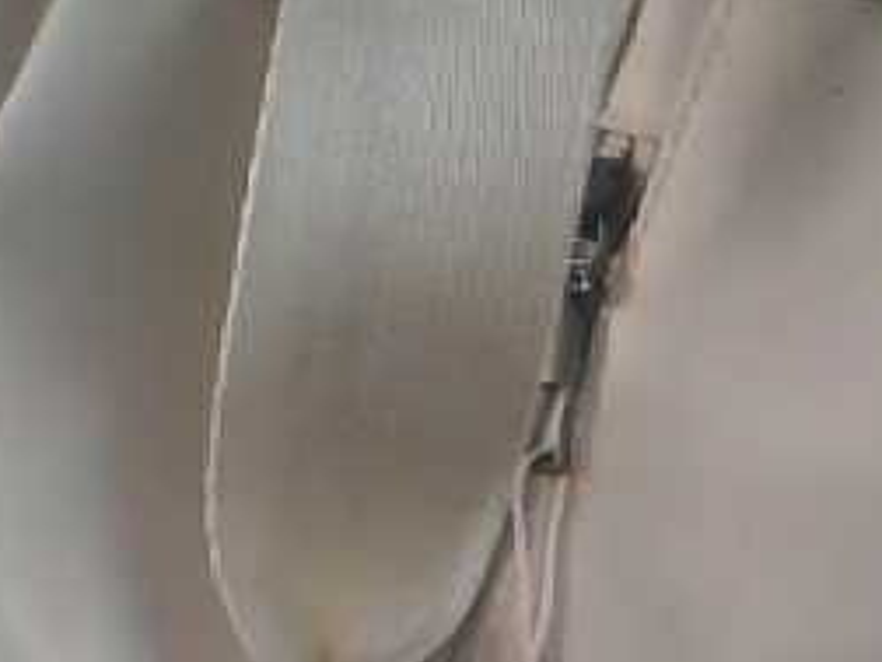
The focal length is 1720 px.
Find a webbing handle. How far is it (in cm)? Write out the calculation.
Position in the image: (421, 166)
Edge pixels: (246, 201), (564, 270)
Span in the image = √((564 - 246)² + (270 - 201)²) = 325 px
Real span ≈ 3.7 cm
Depth = focal length × real span / span in the image = 1720 × 3.7 / 325 = 19.6 cm
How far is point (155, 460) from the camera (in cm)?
21.3
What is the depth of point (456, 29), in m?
0.20
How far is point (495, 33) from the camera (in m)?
0.20
